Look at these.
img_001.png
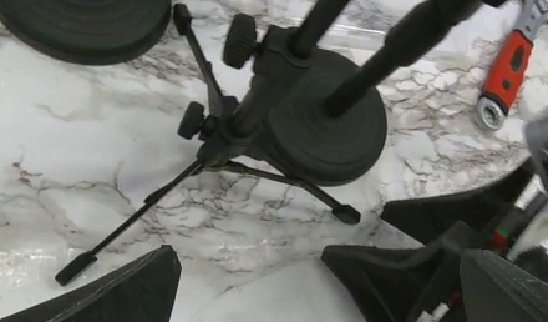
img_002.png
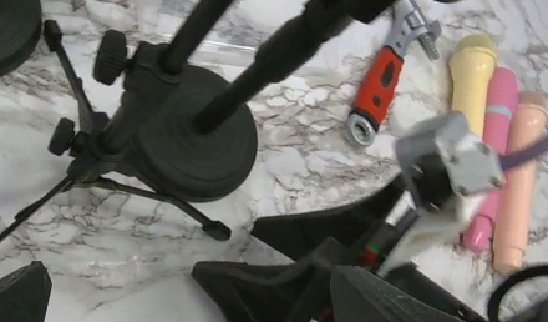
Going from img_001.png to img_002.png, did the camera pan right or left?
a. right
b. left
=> a
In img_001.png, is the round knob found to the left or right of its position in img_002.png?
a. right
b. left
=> a
